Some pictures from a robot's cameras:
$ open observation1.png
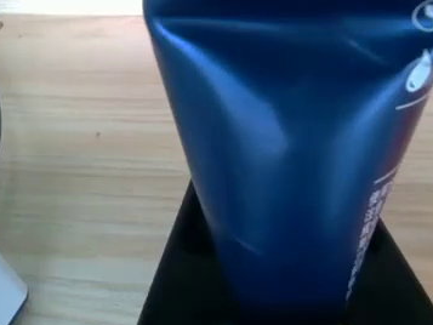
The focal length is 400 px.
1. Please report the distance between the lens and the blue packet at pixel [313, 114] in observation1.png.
The distance from the camera to the blue packet at pixel [313, 114] in observation1.png is 0.047 m.
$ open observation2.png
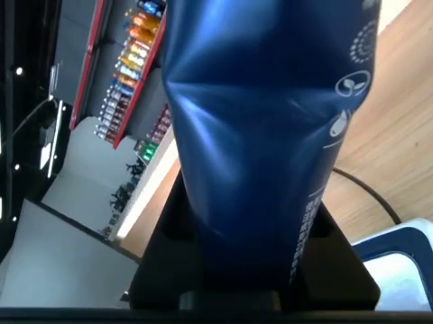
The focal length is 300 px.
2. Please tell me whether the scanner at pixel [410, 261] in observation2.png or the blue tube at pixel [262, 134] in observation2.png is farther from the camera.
In terms of distance to the camera, between the scanner at pixel [410, 261] in observation2.png and the blue tube at pixel [262, 134] in observation2.png the larger belongs to the scanner.
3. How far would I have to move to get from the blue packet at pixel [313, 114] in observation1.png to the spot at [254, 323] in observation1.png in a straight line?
Measured point to point, the blue packet at pixel [313, 114] in observation1.png and the spot at [254, 323] in observation1.png are 0.041 m apart.
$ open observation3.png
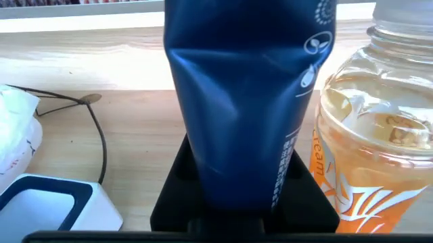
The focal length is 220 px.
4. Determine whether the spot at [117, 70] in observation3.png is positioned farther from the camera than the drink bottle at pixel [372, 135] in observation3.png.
Yes
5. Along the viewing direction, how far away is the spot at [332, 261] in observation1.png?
By my estimate, the spot at [332, 261] in observation1.png is 0.062 m from the camera.
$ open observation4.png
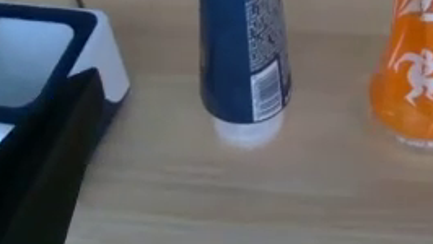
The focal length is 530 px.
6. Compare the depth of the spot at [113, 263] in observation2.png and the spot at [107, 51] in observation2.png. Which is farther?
Comparing the spot at [113, 263] in observation2.png with the spot at [107, 51] in observation2.png, the object at greater depth is the spot at [107, 51] in observation2.png.
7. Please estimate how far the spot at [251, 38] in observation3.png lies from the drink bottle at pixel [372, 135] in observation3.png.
A string stretched from the spot at [251, 38] in observation3.png to the drink bottle at pixel [372, 135] in observation3.png would measure 0.094 m.
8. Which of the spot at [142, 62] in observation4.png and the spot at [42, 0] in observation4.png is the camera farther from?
Between the spot at [142, 62] in observation4.png and the spot at [42, 0] in observation4.png, the one lying at greater depth is the spot at [42, 0] in observation4.png.
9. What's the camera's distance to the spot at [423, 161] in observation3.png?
The image puts the spot at [423, 161] in observation3.png at a depth of 0.101 m.
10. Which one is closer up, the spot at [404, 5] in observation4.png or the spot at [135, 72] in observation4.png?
In the comparison between the spot at [404, 5] in observation4.png and the spot at [135, 72] in observation4.png, the closer to the camera is the spot at [404, 5] in observation4.png.
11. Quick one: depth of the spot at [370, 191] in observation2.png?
The spot at [370, 191] in observation2.png has a depth from the camera of 0.290 m.
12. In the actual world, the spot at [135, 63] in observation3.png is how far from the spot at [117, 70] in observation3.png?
Measured in 3D, the distance from the spot at [135, 63] in observation3.png to the spot at [117, 70] in observation3.png is 0.044 m.
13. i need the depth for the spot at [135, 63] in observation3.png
From the lens, the spot at [135, 63] in observation3.png is about 0.448 m away.
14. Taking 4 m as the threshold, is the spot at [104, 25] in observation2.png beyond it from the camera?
No
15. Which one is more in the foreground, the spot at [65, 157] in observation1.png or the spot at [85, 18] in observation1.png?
Between the spot at [65, 157] in observation1.png and the spot at [85, 18] in observation1.png, the one more in the foreground is the spot at [65, 157] in observation1.png.
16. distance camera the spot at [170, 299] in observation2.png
Measured from the camera, the spot at [170, 299] in observation2.png is 0.067 m away.
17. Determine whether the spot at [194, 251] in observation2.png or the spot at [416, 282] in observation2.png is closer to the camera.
Depth-wise, of the spot at [194, 251] in observation2.png and the spot at [416, 282] in observation2.png, the nearer is the spot at [194, 251] in observation2.png.
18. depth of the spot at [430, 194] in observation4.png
Measured from the camera, the spot at [430, 194] in observation4.png is 0.305 m away.
